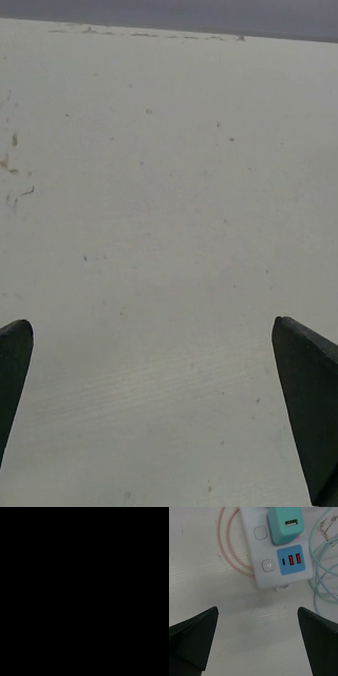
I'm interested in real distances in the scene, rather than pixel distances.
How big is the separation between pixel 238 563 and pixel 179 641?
6.04 inches

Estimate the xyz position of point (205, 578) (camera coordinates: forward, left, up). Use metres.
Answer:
(0.212, 0.072, 0.020)

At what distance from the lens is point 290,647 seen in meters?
0.243

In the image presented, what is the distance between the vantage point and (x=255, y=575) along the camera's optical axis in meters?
0.192

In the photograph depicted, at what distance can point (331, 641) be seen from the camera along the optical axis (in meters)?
0.078

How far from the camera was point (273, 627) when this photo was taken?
235 millimetres

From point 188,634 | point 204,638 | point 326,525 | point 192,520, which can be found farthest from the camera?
point 326,525

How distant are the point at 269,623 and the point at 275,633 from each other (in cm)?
2.2

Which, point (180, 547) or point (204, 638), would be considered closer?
point (204, 638)

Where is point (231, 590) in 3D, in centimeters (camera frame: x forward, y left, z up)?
(21.9, 3.5, 0.1)

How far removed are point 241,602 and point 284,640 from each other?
10.3cm

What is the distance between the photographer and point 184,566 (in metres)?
0.207

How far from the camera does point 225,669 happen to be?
0.236m

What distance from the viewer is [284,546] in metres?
0.183

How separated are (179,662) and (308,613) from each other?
0.101 metres

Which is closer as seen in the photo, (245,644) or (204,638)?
(204,638)

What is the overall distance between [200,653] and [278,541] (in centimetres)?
13.9

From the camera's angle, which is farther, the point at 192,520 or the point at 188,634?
the point at 192,520

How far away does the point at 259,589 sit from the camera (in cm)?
22.3

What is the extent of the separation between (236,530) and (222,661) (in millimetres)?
210

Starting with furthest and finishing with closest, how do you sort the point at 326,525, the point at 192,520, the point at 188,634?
the point at 326,525
the point at 192,520
the point at 188,634

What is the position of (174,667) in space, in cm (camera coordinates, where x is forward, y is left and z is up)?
(7.6, 4.3, -4.1)

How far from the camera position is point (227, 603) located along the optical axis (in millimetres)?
221
